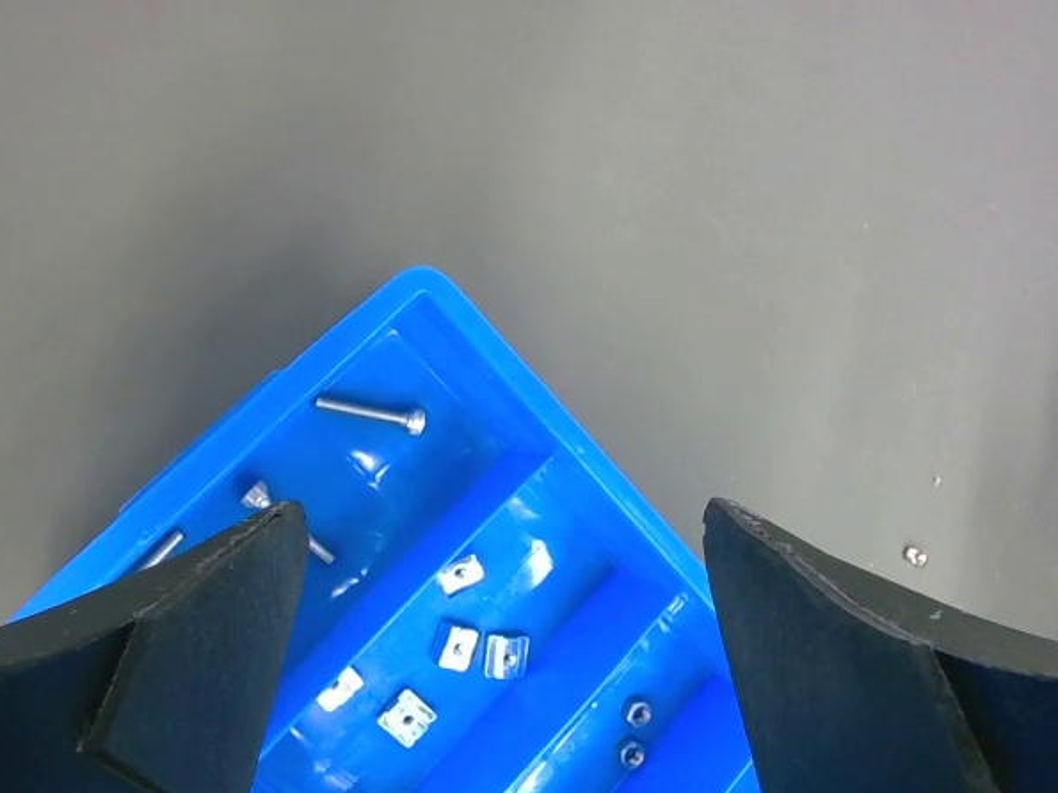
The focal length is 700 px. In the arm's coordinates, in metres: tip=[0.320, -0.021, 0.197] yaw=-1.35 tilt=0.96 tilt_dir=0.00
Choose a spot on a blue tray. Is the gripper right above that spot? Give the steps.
Blue tray: pixel (507, 488)
Going straight down, the gripper lands at: (389, 491)
Offset right in the image ~ 0.043 m
Offset up in the image ~ 0.003 m
Image right, in the arm's axes = (cos(yaw), sin(yaw)) = (cos(-1.35), sin(-1.35)) = (0.219, -0.976)
Image up, in the arm's axes = (-sin(yaw), cos(yaw)) = (0.976, 0.219)
Move = offset right * image right + offset up * image up = 0.043 * (0.219, -0.976) + 0.003 * (0.976, 0.219) = (0.012, -0.041) m
Target = tip + move = (0.320, -0.021) + (0.012, -0.041) = (0.332, -0.062) m
Distance to move = sqrt(0.012**2 + (-0.041)**2) = 0.043 m
Lined up (within 0.02 m)? 0.043 >= 0.02, so no
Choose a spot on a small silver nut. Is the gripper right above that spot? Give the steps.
Small silver nut: pixel (633, 754)
Going straight down, the gripper lands at: (389, 491)
Offset right in the image ~ 0.126 m
Offset up in the image ~ -0.135 m
Image right, in the arm's axes = (cos(yaw), sin(yaw)) = (cos(-1.35), sin(-1.35)) = (0.219, -0.976)
Image up, in the arm's axes = (-sin(yaw), cos(yaw)) = (0.976, 0.219)
Move = offset right * image right + offset up * image up = 0.126 * (0.219, -0.976) + (-0.135) * (0.976, 0.219) = (-0.104, -0.153) m
Target = tip + move = (0.320, -0.021) + (-0.104, -0.153) = (0.216, -0.174) m
Distance to move = sqrt((-0.104)**2 + (-0.153)**2) = 0.185 m
Lined up (within 0.02 m)? 0.185 >= 0.02, so no
